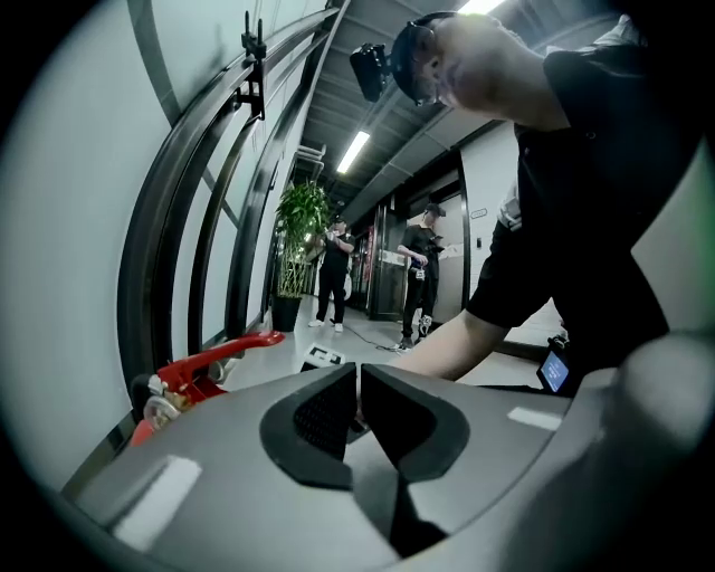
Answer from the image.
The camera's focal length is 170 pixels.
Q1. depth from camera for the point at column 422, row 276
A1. 162.4 cm.

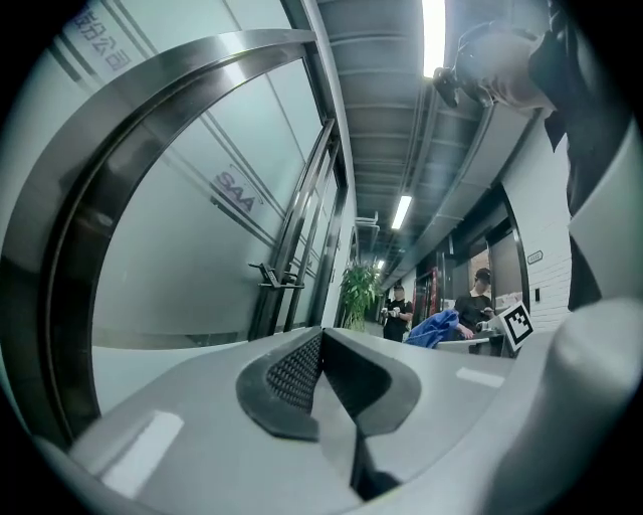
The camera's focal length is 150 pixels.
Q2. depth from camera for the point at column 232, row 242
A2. 50.1 cm.

